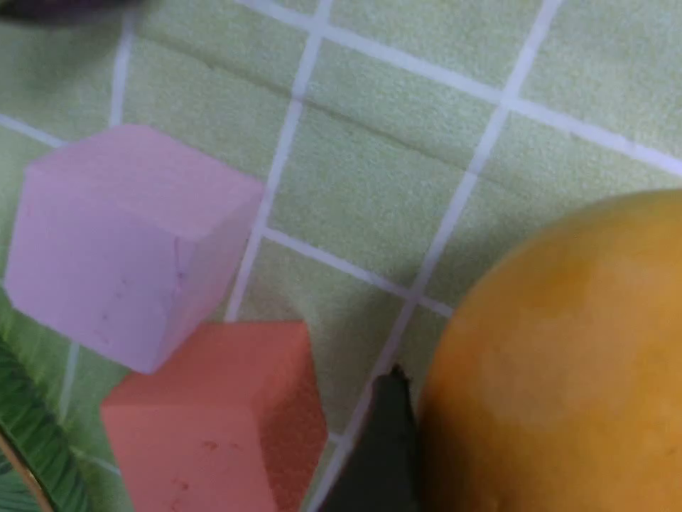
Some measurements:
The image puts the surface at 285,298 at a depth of 153 mm.
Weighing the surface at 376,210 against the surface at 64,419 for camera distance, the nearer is the surface at 376,210.
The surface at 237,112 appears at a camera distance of 138 mm.
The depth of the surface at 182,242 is 114 mm.
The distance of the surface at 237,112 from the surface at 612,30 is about 74 mm.
